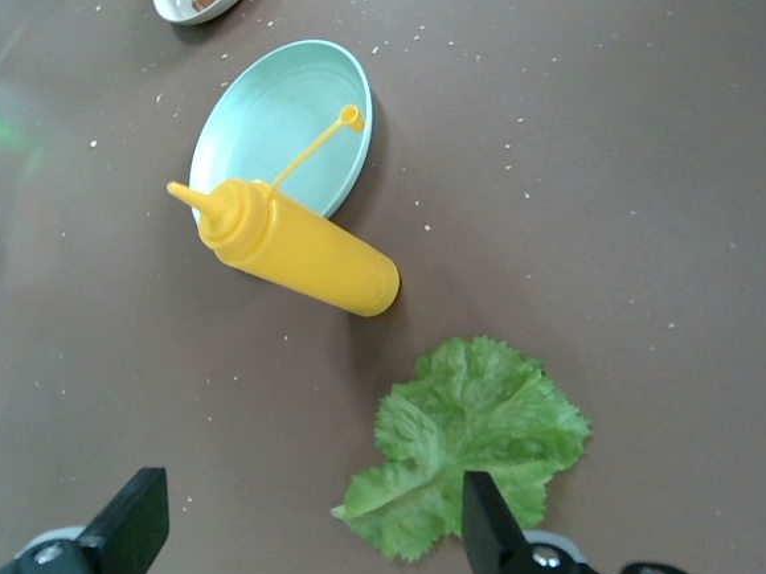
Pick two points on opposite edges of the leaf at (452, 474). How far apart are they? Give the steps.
True span ~ 14.2 cm
Edge pixels: (402, 558), (523, 358)
Span in the image = sqrt((523 - 402)**2 + (558 - 358)**2) = 234 px
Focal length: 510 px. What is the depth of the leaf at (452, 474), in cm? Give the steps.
Depth = focal length * true span / span in the image = 510 * 14.2 / 234 = 30.9 cm
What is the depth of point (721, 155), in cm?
27.8
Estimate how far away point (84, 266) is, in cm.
59.8
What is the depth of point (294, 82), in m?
0.463
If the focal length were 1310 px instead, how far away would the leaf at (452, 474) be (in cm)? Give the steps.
Depth = focal length * true span / span in the image = 1310 * 14.2 / 234 = 79.5 cm
